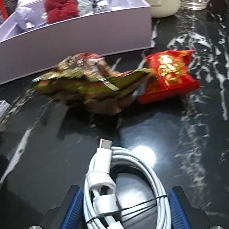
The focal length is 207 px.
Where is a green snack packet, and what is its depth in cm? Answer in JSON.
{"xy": [93, 85], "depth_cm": 14.6}
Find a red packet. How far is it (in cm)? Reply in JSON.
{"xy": [168, 75], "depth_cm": 16.9}
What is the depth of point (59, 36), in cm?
21.4
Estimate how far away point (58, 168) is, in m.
0.150
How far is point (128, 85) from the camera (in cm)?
14.7
